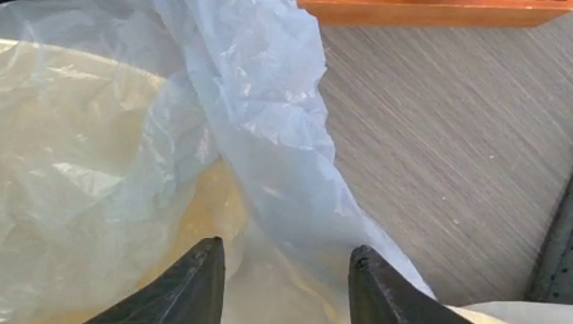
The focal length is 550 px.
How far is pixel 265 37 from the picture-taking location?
5.97 inches

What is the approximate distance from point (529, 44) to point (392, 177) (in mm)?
177

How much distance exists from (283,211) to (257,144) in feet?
0.069

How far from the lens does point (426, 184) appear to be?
43.9cm

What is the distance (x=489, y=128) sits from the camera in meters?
0.459

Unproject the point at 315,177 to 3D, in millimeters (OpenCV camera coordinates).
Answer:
(8, 4, 150)

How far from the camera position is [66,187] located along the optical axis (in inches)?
6.65

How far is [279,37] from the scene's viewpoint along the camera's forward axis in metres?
0.153

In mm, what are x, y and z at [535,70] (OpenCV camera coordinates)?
(217, -80, 476)

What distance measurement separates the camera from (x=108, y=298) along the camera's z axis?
0.204m

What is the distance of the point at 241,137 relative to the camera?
148 millimetres

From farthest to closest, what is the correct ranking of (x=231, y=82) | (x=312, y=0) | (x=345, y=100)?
(x=345, y=100) → (x=312, y=0) → (x=231, y=82)

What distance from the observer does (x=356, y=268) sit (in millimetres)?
122

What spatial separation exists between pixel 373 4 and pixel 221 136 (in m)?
0.267

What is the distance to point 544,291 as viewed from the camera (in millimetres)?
433

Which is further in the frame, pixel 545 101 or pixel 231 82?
pixel 545 101

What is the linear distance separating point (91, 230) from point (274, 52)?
0.085 metres

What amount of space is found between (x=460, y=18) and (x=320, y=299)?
13.28 inches

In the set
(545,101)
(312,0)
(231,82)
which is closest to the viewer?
(231,82)

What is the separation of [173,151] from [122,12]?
4.6 cm

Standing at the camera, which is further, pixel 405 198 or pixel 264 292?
pixel 405 198

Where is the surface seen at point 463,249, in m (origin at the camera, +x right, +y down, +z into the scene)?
(0.145, 0.072, 0.443)

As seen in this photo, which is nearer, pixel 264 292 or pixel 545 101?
pixel 264 292
